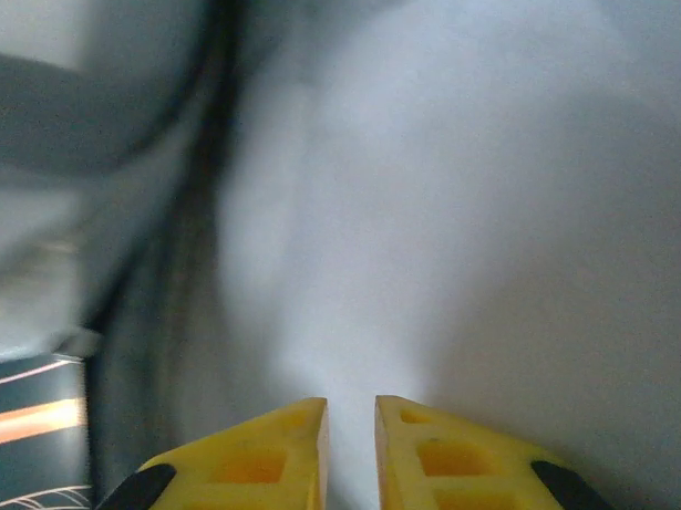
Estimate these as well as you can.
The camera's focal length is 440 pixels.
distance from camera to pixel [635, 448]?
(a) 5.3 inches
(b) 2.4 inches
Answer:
(b)
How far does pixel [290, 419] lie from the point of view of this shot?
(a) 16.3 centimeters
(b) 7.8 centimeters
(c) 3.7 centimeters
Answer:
(b)
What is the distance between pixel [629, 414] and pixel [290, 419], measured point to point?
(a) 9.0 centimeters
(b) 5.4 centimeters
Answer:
(b)
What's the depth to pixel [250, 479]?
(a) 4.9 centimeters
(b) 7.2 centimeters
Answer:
(b)
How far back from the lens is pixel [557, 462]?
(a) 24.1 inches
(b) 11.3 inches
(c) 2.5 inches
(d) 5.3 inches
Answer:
(c)
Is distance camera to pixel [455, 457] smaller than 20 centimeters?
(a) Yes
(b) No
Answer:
(a)
